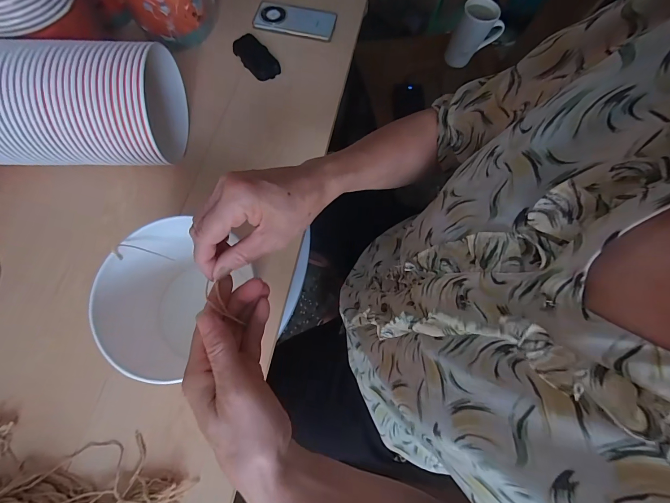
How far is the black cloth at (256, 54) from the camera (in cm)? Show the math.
Edges: (238, 38), (274, 78)
Actual size parallel to the image plane ≈ 10.4 cm
Size in the image = √((274 − 238)² + (78 − 38)²) = 54 px
Focal length ≈ 320 px
Distance = focal length × actual size ÷ size in the image = 320 × 10.4 ÷ 54 = 61.6 cm
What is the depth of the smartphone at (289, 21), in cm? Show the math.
Edges: (255, 13), (335, 27)
Actual size parallel to the image plane ≈ 16.6 cm
Size in the image = √((335 − 255)² + (27 − 13)²) = 81 px
Distance = focal length × actual size ÷ size in the image = 320 × 16.6 ÷ 81 = 65.6 cm
